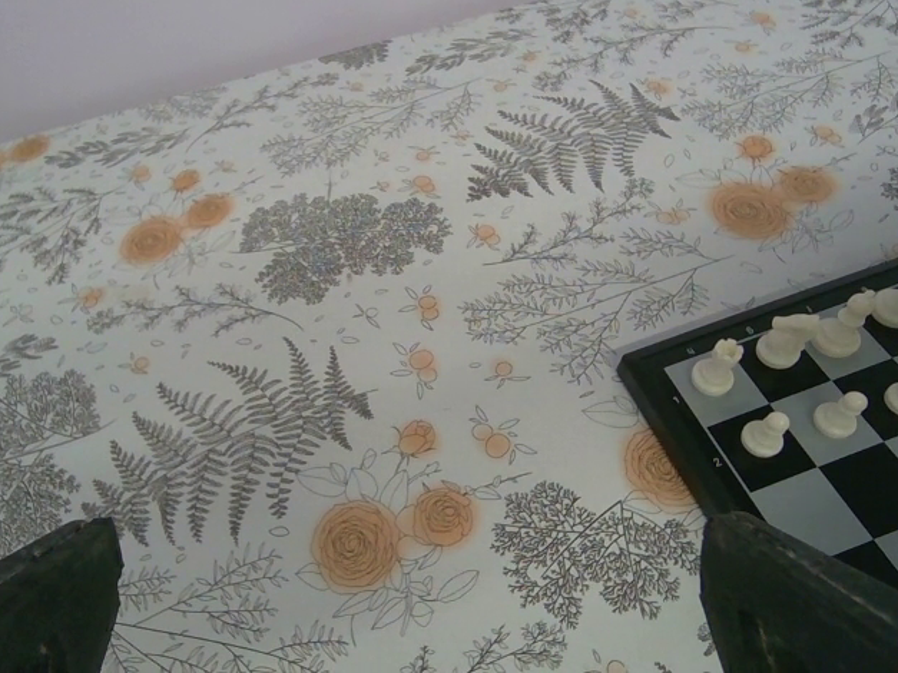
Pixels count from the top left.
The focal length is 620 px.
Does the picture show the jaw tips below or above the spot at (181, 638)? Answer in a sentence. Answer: In the picture, the jaw tips are above the spot at (181, 638).
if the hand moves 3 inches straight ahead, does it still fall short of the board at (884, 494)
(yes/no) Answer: Yes
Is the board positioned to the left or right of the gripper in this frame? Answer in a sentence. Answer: Aligning the TCP with the board requires a shift to the right.
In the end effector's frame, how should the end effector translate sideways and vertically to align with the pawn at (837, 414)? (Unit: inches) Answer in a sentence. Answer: The in-plane displacement from the gripper axis to the pawn at (837, 414) amounts to 7.3 inches to the right and 2.9 inches down.
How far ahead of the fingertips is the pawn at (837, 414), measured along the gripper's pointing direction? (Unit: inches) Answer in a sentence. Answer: The fingertips would come level with the pawn at (837, 414) after a forward move of 6.0 inches.
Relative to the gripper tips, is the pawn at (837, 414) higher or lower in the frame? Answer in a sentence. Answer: In the frame, the pawn at (837, 414) appears higher than the gripper tips.
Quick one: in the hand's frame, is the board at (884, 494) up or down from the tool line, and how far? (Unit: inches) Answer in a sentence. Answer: The up/down move of the end effector in its own frame that lines it up with the board at (884, 494) is 3.7 inches down.
